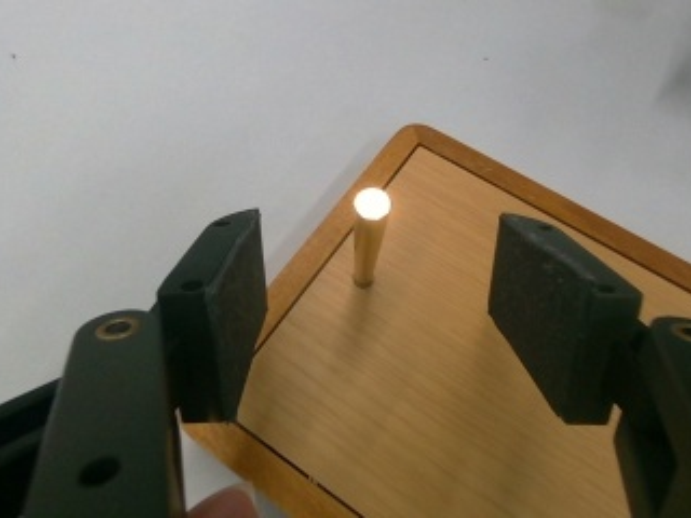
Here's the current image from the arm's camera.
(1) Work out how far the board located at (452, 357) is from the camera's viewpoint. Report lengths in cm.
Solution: 12.2 centimeters
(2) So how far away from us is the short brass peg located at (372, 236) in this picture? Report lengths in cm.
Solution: 11.0 centimeters
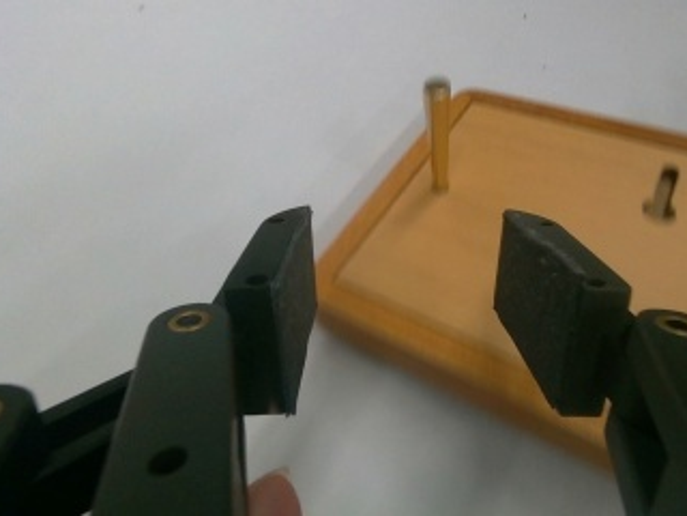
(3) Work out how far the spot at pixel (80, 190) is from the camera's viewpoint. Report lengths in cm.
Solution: 16.8 centimeters
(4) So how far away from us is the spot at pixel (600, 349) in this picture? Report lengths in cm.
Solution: 6.9 centimeters
